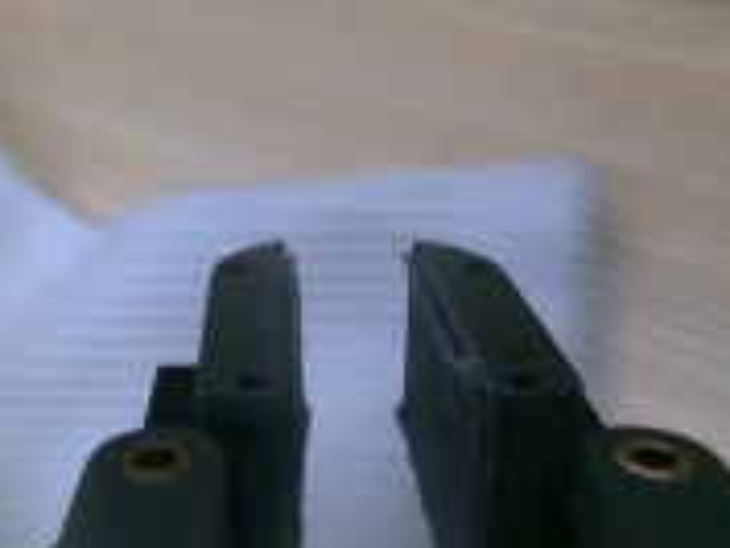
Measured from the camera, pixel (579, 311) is 14 cm away.
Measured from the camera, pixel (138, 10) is 20 cm away.
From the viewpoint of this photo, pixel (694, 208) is 15 cm away.
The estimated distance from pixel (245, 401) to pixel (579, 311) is 9 cm.
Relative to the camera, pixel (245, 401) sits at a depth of 7 cm.
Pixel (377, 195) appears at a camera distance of 16 cm.
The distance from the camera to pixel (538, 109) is 16 cm.
